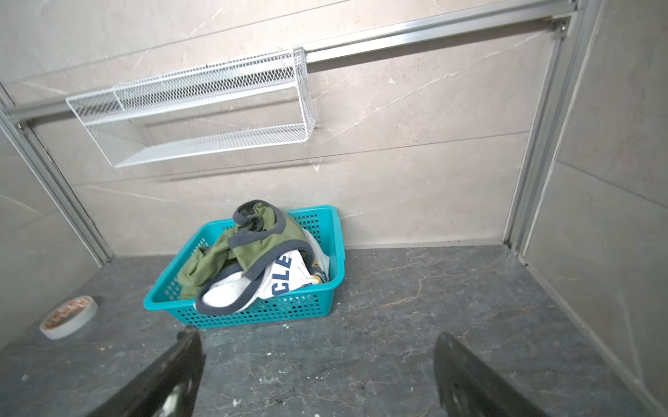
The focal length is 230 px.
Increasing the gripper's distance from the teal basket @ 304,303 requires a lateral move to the right.
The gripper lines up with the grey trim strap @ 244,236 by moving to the left.
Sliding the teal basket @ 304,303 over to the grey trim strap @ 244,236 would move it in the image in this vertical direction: up.
